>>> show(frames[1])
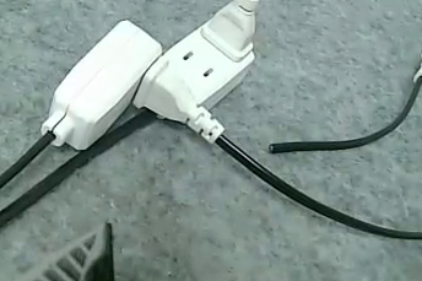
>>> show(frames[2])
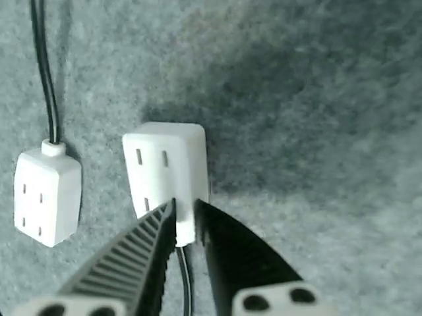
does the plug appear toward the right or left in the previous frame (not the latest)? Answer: Left
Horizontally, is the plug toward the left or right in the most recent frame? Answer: Left
